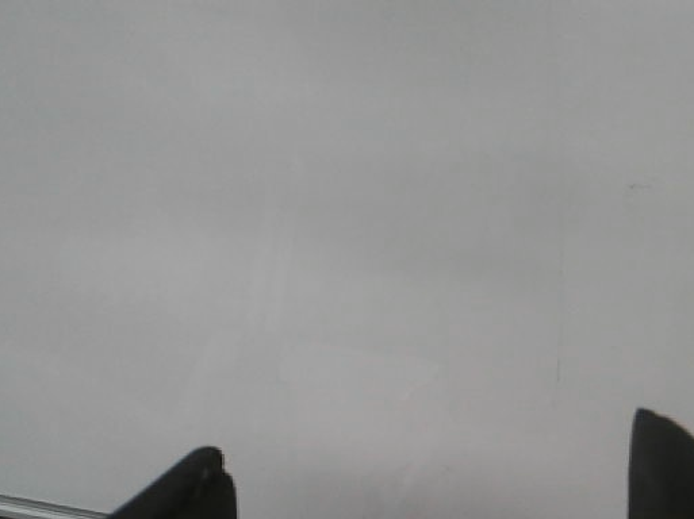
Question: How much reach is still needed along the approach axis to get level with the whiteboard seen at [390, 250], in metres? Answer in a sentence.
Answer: I'd say 0.207 metres.

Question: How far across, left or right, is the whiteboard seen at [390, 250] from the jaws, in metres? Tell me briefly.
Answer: Around 0.020 metres to the left.

